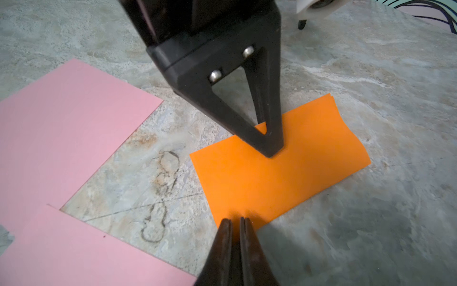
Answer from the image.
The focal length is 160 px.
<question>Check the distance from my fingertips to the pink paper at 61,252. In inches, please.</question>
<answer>3.8 in</answer>
